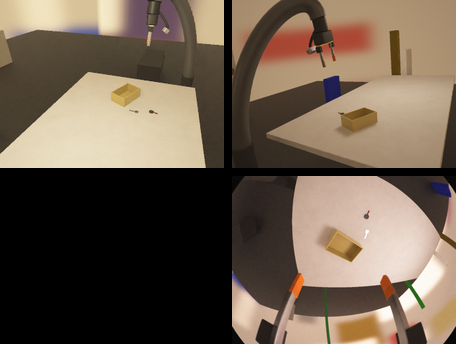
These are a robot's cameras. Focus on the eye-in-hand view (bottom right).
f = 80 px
Q: What distance is the key at (x=366, y=215) from the robot's fingertips? Measure in cm. Format: JSON
A: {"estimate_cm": 38.0}
Q: Is the bin at (x=343, y=246) less than 20 cm away from the gripper tips or not? Format: JSON
A: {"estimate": false}
